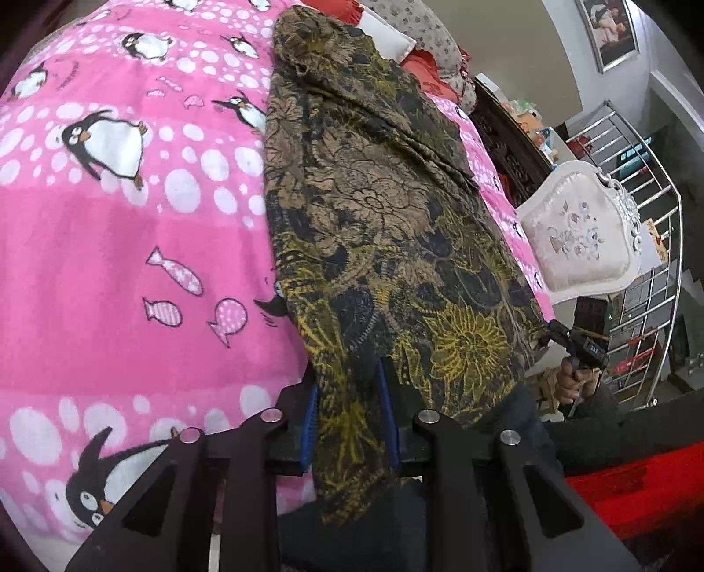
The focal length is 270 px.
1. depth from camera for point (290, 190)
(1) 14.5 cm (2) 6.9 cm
(1)
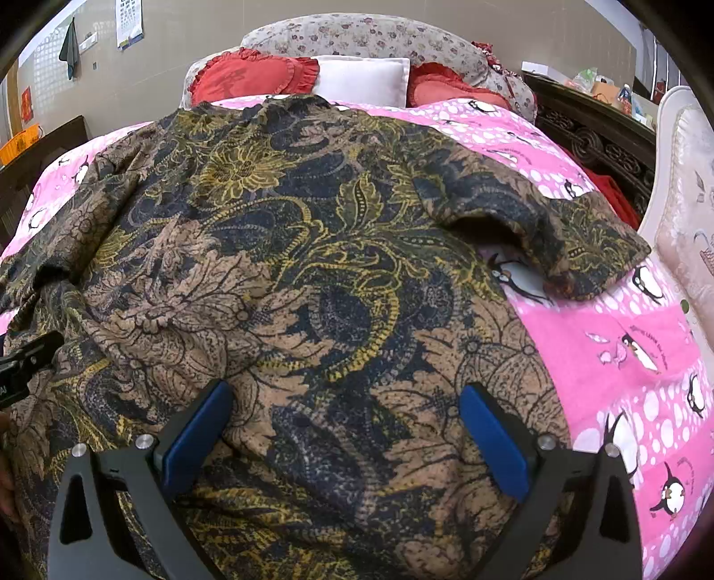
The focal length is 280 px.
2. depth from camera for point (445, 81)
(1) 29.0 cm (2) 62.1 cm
(2)
